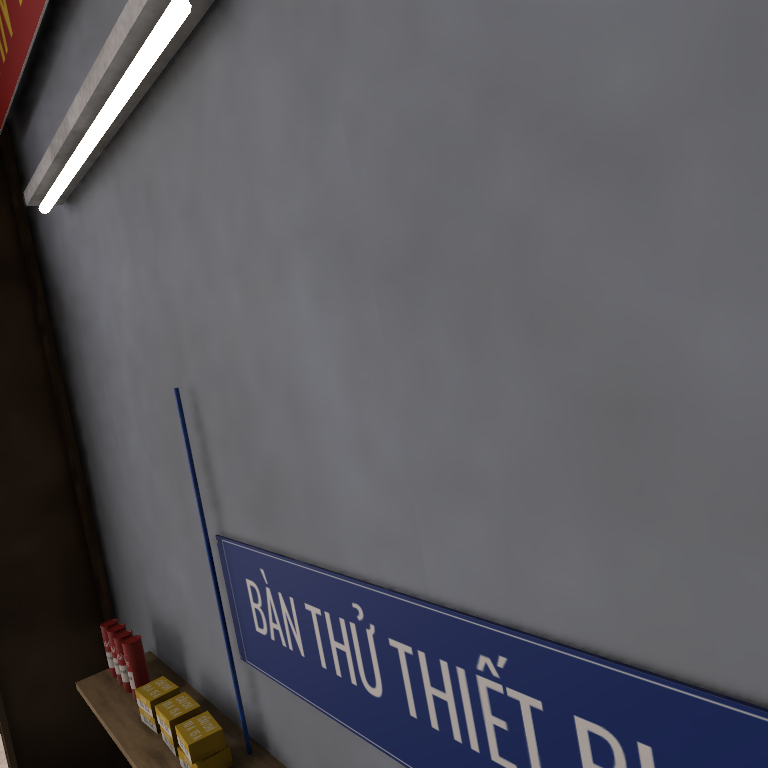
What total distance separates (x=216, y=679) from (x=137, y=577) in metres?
0.61

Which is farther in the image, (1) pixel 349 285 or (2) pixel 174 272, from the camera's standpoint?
(2) pixel 174 272

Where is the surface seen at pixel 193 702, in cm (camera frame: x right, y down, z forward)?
(-47.5, 79.4, 164.2)

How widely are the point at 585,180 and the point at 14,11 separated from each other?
1870 millimetres

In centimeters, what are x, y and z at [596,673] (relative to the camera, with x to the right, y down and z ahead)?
(22.5, 30.7, 69.8)

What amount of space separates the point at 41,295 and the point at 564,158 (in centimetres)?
234.6

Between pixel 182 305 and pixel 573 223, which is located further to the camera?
pixel 182 305

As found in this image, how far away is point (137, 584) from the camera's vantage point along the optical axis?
86.96 inches

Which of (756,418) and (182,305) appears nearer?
(756,418)

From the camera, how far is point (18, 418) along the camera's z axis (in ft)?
8.12

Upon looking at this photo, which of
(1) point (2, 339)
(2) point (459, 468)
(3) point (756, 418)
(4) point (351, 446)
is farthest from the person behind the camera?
(1) point (2, 339)

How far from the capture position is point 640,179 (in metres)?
0.57

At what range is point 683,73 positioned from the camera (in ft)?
1.73

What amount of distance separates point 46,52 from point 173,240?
962mm

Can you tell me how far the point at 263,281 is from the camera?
3.720 ft

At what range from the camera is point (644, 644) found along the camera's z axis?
656 millimetres

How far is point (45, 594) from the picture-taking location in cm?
249.5

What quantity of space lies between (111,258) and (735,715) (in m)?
1.71

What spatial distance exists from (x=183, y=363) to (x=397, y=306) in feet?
2.62

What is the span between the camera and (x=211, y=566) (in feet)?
4.93

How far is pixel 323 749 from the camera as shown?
1293mm

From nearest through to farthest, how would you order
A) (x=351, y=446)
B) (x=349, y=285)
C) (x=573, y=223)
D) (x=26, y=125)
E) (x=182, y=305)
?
(x=573, y=223) → (x=349, y=285) → (x=351, y=446) → (x=182, y=305) → (x=26, y=125)

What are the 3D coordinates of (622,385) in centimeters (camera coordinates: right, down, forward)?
(22.5, 0.1, 62.1)
